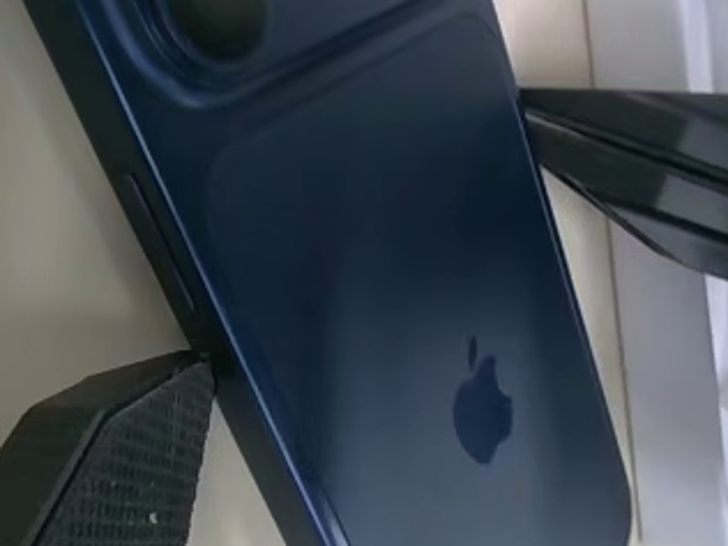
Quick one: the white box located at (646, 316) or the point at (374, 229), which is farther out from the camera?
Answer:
The white box located at (646, 316)
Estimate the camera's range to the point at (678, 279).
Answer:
~183 mm
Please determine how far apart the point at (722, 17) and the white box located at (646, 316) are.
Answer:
~80 mm
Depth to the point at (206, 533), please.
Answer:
~101 mm
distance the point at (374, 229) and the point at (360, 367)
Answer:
~17 mm
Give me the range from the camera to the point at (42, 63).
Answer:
~91 mm
